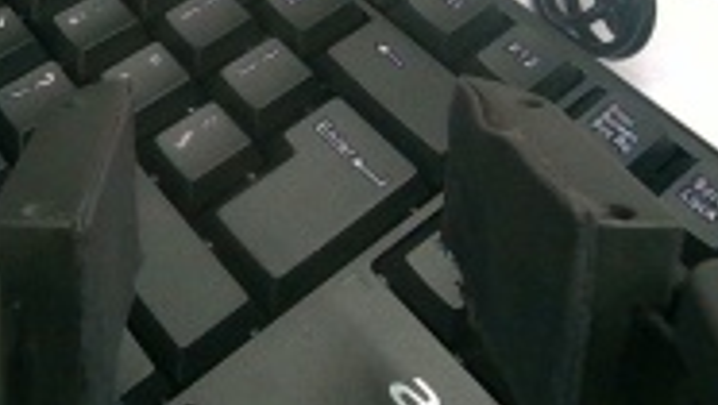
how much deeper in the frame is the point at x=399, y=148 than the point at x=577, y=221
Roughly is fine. 0.08 meters
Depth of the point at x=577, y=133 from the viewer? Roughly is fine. 0.09 meters
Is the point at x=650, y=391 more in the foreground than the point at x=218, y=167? yep
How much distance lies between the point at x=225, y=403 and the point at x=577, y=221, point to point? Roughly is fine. 0.08 meters
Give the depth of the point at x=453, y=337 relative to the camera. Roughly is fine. 0.14 meters
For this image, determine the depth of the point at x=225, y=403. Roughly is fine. 0.13 meters
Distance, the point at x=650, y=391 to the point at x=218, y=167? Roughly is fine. 0.09 meters
